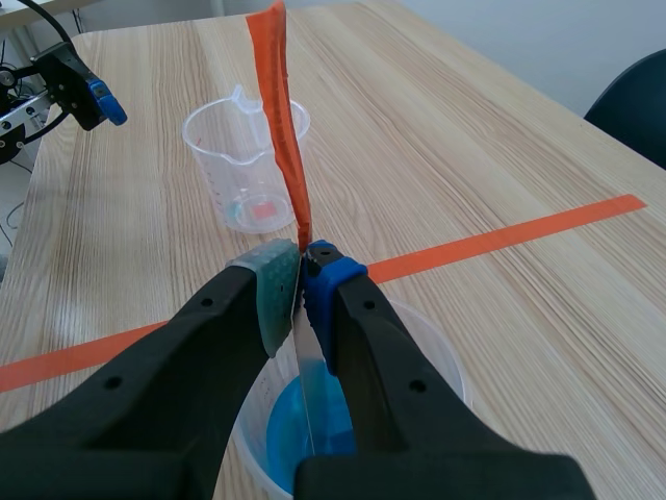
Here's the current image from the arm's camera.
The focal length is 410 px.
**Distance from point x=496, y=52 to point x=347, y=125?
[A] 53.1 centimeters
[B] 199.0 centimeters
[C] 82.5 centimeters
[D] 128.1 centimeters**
[A] 53.1 centimeters

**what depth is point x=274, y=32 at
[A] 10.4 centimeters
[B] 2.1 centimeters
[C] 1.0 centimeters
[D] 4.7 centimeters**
[A] 10.4 centimeters

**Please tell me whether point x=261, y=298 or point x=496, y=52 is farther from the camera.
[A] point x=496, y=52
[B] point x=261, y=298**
[A] point x=496, y=52

